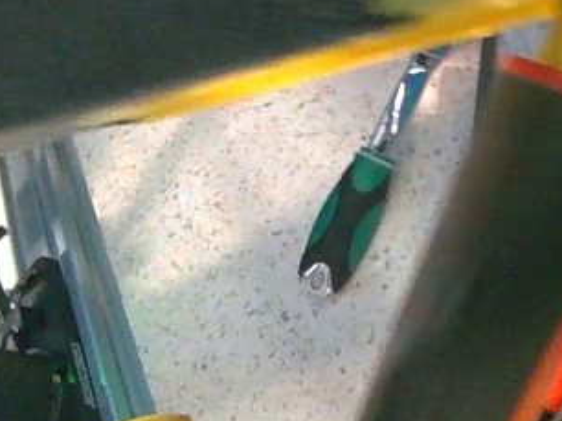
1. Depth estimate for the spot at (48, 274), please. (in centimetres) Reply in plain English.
Around 46.5cm.
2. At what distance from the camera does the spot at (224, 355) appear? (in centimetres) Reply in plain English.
It's roughly 34.6cm from the lens.
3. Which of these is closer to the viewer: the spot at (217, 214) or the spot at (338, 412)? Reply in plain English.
The spot at (338, 412) is nearer the lens.
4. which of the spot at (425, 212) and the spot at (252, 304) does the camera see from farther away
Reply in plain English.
I'd go with the spot at (252, 304).
